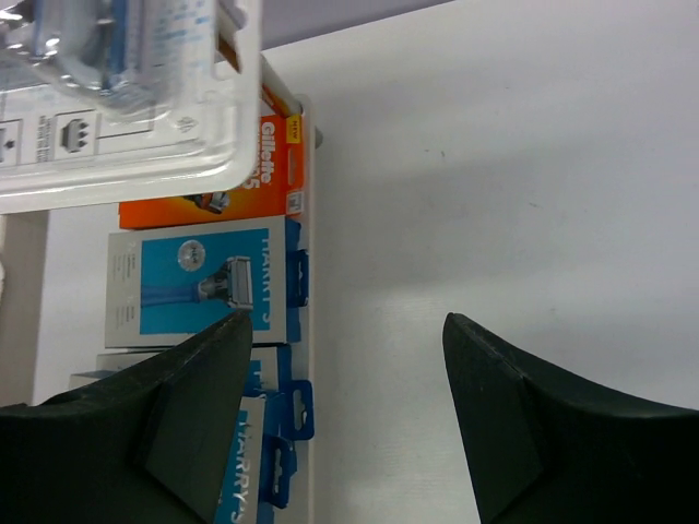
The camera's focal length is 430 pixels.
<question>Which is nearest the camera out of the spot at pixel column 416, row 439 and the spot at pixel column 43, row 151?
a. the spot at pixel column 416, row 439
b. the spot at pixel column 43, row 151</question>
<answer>b</answer>
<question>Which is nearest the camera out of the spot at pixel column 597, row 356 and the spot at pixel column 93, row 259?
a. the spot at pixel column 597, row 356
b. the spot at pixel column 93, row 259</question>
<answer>a</answer>
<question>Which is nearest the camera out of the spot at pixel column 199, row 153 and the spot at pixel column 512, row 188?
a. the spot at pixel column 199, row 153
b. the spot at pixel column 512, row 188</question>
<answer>a</answer>
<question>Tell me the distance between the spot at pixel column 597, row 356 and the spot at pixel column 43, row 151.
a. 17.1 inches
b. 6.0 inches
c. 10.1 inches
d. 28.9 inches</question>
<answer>a</answer>
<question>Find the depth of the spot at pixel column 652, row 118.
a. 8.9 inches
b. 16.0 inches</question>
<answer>b</answer>
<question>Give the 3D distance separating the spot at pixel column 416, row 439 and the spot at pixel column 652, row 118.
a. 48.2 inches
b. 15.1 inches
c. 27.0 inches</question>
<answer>b</answer>
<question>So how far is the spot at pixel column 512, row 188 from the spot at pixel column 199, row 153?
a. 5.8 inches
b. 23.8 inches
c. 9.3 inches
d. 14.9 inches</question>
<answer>d</answer>
